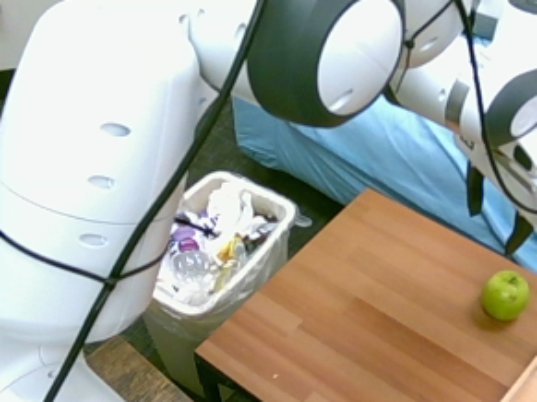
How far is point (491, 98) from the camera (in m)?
0.742
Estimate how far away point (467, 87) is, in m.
0.756
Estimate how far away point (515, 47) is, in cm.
75.8
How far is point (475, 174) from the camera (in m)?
1.009
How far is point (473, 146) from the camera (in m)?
0.977
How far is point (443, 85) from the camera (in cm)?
77.4
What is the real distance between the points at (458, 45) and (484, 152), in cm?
20.9
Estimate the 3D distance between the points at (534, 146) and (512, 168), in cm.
7.0
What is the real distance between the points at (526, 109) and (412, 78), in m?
0.126
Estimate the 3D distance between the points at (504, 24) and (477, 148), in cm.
22.2
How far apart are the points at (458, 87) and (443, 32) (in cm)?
20.0
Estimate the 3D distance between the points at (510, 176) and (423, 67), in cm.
21.0
